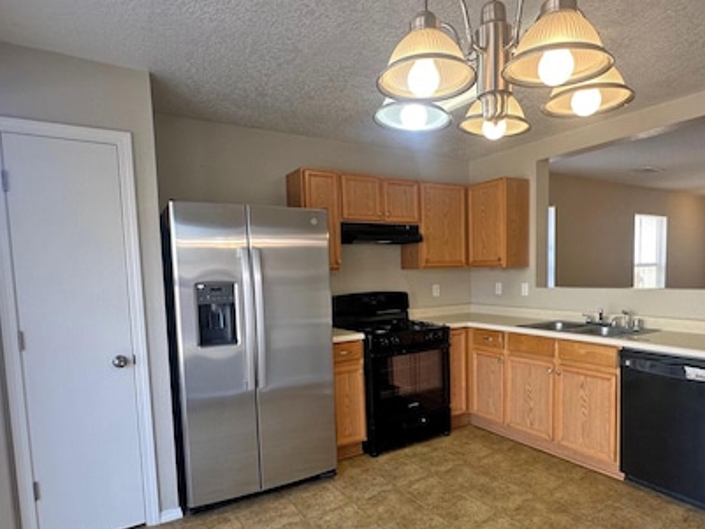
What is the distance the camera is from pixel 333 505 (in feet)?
8.93

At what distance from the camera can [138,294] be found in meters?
2.69

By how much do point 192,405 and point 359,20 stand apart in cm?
223

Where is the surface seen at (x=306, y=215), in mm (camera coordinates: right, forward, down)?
(-276, 3113, -302)

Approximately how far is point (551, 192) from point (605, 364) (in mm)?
3359

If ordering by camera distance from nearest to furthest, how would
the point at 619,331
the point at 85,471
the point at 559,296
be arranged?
the point at 85,471 < the point at 619,331 < the point at 559,296

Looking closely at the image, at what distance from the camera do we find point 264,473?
290cm

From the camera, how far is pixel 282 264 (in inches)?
119

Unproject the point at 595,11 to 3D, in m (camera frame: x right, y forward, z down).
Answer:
(1.10, 2.10, -1.13)

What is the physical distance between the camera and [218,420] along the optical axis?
111 inches

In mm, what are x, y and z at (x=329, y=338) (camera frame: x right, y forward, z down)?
(-138, 3149, 520)

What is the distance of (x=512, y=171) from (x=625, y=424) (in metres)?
2.53

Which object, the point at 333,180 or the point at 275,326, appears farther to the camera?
the point at 333,180

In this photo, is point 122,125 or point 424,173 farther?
point 424,173

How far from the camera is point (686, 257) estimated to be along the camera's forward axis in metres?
6.92

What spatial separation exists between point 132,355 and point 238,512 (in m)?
1.12

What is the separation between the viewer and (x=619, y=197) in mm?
6196

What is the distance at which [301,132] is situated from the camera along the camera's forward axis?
395 centimetres

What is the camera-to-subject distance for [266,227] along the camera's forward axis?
298 centimetres

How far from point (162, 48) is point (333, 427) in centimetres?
242

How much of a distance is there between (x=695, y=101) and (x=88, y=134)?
367 centimetres

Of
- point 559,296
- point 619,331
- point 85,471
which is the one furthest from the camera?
point 559,296
